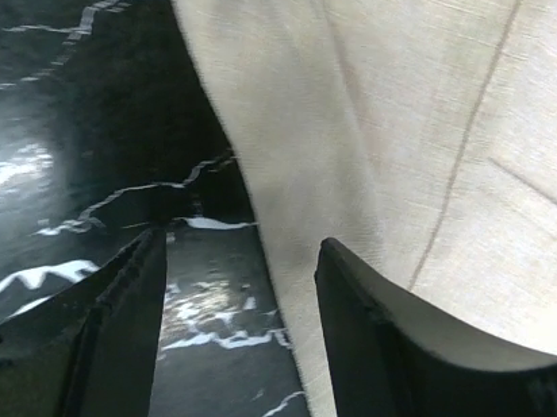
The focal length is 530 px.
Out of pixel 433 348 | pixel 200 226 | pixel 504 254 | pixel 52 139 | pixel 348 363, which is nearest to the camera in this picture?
pixel 433 348

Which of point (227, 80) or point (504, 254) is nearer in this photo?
point (227, 80)

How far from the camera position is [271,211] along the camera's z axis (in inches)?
6.83

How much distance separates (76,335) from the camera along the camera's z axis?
7.9cm

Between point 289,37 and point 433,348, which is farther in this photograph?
point 289,37

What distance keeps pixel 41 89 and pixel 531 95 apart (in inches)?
6.34

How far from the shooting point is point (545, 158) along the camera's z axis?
198 mm

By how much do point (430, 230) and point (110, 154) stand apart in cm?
11.4

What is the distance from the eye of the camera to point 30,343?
2.91 inches

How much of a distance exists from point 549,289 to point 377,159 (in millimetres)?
98

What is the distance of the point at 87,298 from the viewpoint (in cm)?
9.5

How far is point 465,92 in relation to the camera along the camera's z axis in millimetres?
180

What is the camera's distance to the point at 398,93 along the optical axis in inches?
6.82

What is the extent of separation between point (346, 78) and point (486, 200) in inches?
2.83

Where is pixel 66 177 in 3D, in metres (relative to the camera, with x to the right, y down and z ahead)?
(-0.062, -0.009, 0.152)

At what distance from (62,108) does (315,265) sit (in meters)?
0.096

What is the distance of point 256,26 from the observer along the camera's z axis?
0.153 metres

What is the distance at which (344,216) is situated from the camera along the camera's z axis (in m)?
0.181

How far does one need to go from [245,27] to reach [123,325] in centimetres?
9.4

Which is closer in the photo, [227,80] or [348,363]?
[348,363]

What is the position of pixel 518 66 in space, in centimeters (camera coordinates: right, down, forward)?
(8.1, -4.8, 18.3)

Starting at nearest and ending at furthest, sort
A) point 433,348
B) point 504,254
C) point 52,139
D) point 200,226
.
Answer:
point 433,348
point 52,139
point 200,226
point 504,254

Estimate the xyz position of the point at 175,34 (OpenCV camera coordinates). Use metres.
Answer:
(-0.030, -0.050, 0.148)
